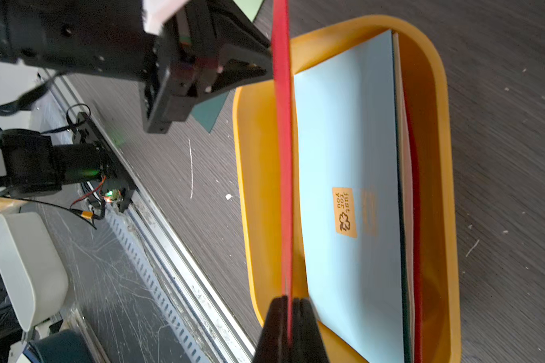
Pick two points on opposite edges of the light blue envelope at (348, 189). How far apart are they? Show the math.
Physical size ≈ 21.2 cm
Edge pixels: (343, 53), (356, 350)
Size in the image = √((356 - 343)² + (350 - 53)²) = 297 px
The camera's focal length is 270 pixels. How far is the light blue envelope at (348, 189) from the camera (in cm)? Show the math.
Depth = focal length × physical size / size in the image = 270 × 21.2 / 297 = 19.3 cm
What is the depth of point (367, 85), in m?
0.18
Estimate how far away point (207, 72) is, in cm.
15.5
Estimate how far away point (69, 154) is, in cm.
44.4
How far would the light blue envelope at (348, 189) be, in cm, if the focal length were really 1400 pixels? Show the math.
Depth = focal length × physical size / size in the image = 1400 × 21.2 / 297 = 99.9 cm
